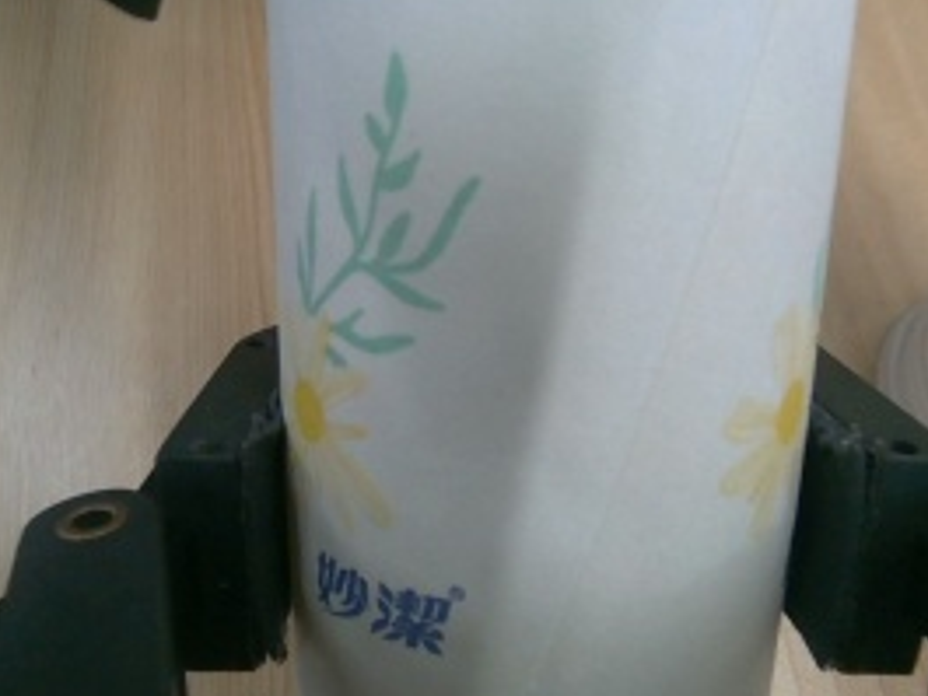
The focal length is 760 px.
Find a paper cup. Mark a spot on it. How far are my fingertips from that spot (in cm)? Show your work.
Where the fingertips would meet: at (510, 376), depth ≈ 11.2 cm
Paper cup: at (558, 78), depth ≈ 5.4 cm
Ahead = object depth − fingertip depth = 5.4 − 11.2 = -5.8 cm
Right of the fingertips ≈ -0.1 cm
Down from the fingertips ≈ -2.5 cm
Distance = √(ahead² + right² + down²) = √((-5.8)² + (-0.1)² + (-2.5)²) = 6.3 cm
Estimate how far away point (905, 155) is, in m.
0.241
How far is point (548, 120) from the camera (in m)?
0.055
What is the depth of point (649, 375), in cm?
6.0
